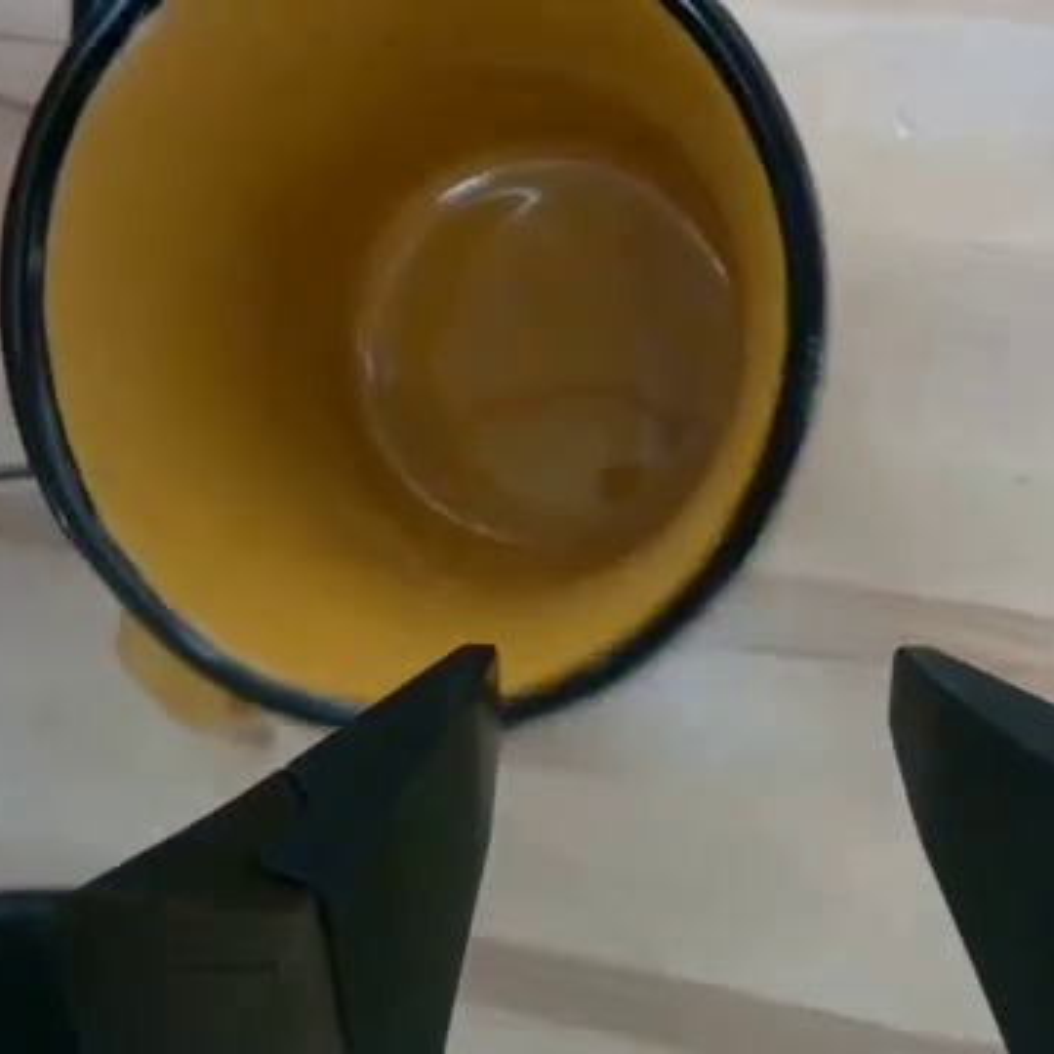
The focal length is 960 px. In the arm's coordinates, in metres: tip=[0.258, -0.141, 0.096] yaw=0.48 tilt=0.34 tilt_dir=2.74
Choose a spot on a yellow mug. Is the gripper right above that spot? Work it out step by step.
Yellow mug: at (411, 297)
Spot straight below the gripper: (785, 557)
Offset right in the image ≈ -0.085 m
Offset up in the image ≈ 0.058 m
Image right, in the arm's axes = (cos(yaw), sin(yaw)) = (cos(0.48), sin(0.48)) = (0.887, 0.462)
Image up, in the arm's axes = (-sin(yaw), cos(yaw)) = (-0.462, 0.887)
Move = offset right × image right + offset up × image up = -0.085 × (0.887, 0.462) + 0.058 × (-0.462, 0.887) = (-0.102, 0.012) m
Goal = tip + move = (0.258, -0.141) + (-0.102, 0.012) = (0.156, -0.129) m
Length of the move = √((-0.102)² + 0.012²) = 0.103 m
Lined up (within 0.02 m)? 0.103 ≥ 0.02, so no
